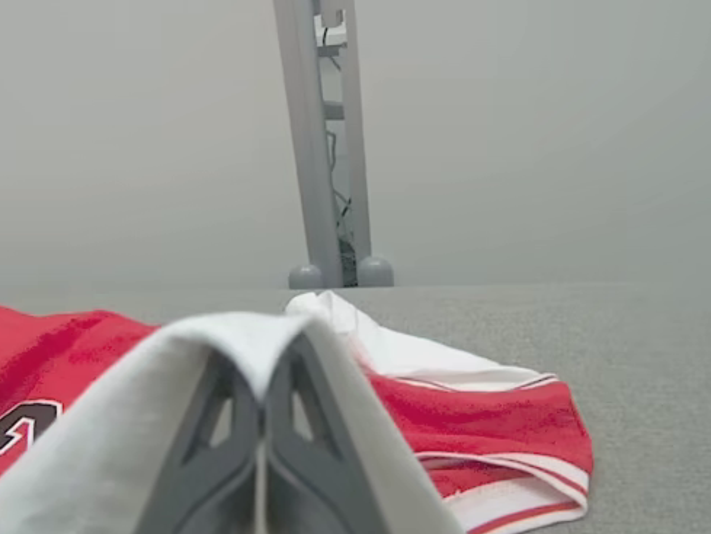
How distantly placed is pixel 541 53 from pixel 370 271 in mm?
271

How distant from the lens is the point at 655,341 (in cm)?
40.5

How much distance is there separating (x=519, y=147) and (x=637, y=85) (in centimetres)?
11.1

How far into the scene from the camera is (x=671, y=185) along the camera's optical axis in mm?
727

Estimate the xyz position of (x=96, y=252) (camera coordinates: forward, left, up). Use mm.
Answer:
(796, 297, 18)

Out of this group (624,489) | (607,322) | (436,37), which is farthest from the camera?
(436,37)

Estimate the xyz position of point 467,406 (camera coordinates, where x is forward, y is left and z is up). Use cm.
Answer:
(32.3, -4.8, -6.1)

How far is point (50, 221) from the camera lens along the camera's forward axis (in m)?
0.781

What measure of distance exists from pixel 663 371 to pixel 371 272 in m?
0.436

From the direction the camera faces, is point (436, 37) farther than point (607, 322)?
Yes

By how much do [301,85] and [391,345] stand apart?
394 millimetres

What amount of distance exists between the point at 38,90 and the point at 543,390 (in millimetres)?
609

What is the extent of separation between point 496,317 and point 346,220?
1.185ft

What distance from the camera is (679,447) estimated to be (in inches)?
12.74

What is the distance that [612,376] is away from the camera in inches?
14.76

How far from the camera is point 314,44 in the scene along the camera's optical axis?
2.256 feet

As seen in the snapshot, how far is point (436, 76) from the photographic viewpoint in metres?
0.693

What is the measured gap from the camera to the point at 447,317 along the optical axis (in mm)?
442

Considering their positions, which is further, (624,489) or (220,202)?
(220,202)

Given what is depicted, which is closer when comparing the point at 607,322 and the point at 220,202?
the point at 607,322

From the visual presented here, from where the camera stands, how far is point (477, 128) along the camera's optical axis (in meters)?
0.714

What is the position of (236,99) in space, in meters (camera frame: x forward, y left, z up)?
(0.707, 0.119, 0.166)

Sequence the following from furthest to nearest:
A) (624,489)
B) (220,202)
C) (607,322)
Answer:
(220,202)
(607,322)
(624,489)
